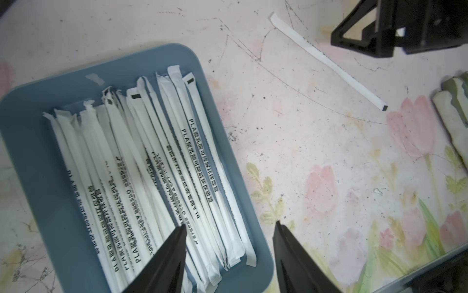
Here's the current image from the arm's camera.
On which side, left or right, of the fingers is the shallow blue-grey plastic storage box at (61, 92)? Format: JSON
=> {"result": "left"}
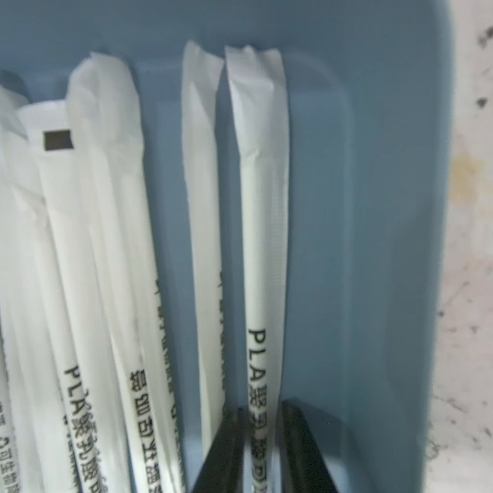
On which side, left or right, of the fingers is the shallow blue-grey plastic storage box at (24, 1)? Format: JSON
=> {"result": "left"}
